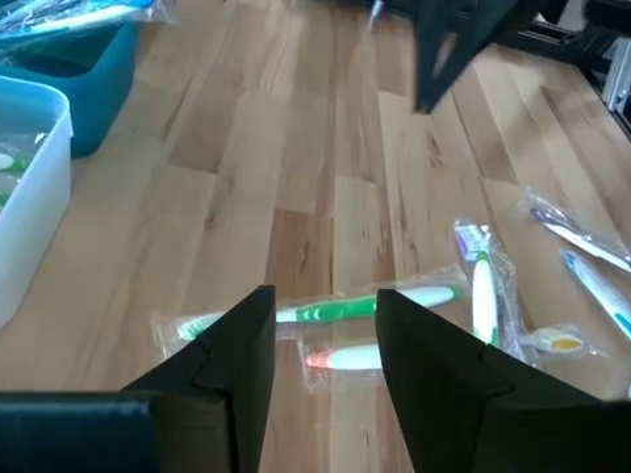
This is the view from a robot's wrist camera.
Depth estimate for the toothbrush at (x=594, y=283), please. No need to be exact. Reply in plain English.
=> The camera sees the toothbrush at (x=594, y=283) at a depth of 32 cm.
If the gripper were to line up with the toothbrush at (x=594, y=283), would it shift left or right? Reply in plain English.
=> For alignment with the toothbrush at (x=594, y=283), the direction of travel is right.
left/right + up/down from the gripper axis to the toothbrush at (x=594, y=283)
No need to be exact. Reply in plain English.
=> Aligning the claw with the toothbrush at (x=594, y=283) in the tool frame takes 22 cm to the right and 9 cm down.
